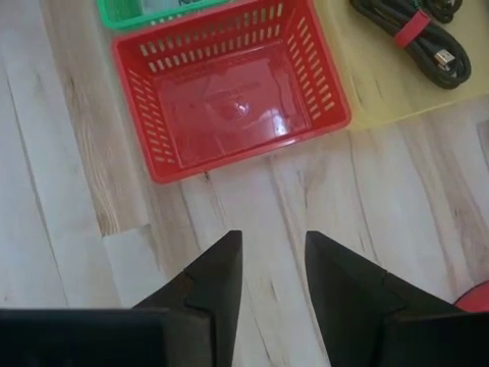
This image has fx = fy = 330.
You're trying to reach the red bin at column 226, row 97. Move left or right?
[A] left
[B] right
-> A
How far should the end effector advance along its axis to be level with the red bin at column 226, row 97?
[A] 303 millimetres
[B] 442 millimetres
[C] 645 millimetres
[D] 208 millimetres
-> D
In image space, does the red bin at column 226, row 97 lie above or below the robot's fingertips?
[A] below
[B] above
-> B
